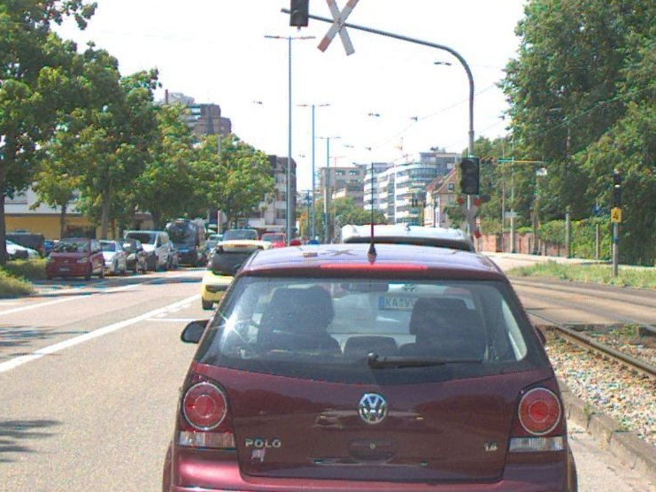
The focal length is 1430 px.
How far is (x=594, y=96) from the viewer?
70.4 metres

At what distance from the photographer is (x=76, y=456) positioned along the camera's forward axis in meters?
10.0

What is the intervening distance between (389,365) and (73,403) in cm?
844

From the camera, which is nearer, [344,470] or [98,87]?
[344,470]

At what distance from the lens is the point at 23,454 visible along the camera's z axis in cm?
1013

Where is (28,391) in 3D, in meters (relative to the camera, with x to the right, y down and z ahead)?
(-2.93, 1.37, 14.17)

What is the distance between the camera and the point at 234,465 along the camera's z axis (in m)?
5.22

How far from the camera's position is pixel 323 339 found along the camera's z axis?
219 inches

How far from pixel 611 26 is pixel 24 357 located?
56.7 metres

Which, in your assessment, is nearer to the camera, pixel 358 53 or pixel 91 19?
pixel 358 53

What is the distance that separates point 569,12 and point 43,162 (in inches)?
1163

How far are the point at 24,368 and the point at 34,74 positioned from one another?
118 feet

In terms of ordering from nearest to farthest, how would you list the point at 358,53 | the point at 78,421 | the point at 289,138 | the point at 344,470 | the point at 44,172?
1. the point at 344,470
2. the point at 78,421
3. the point at 358,53
4. the point at 44,172
5. the point at 289,138

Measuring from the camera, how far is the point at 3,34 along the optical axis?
4268 centimetres

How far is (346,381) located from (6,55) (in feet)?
155

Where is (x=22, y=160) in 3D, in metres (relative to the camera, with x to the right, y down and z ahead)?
(-10.75, -2.86, 50.74)

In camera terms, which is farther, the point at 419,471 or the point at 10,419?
the point at 10,419

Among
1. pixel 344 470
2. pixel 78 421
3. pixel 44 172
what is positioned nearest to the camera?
pixel 344 470

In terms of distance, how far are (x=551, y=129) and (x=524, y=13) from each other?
6318 millimetres

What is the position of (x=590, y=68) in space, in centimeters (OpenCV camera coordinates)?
(1341, -863, 7234)

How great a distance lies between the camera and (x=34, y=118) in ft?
155

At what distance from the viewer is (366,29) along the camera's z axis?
29.9 meters

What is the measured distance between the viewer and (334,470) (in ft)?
16.9
